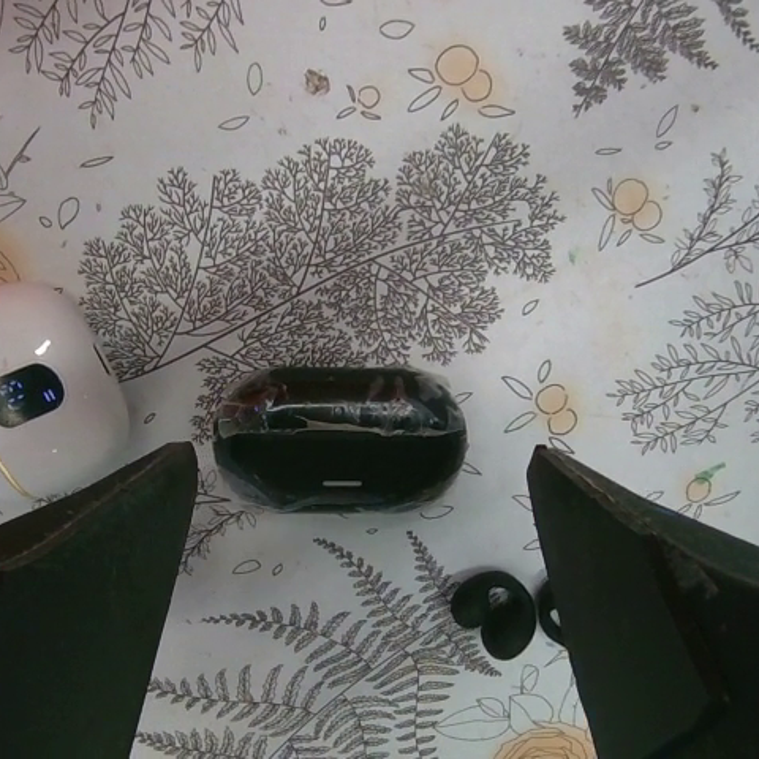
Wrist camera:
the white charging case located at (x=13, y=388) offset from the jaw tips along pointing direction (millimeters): 11
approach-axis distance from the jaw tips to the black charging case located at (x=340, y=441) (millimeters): 6
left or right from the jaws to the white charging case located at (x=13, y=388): left
